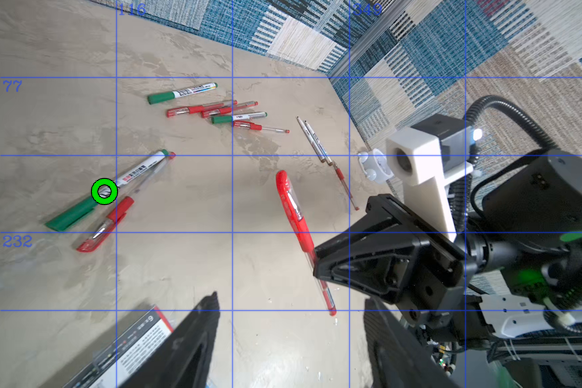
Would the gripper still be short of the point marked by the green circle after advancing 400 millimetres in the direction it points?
No.
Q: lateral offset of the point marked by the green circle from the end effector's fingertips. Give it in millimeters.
Left by 203 millimetres.
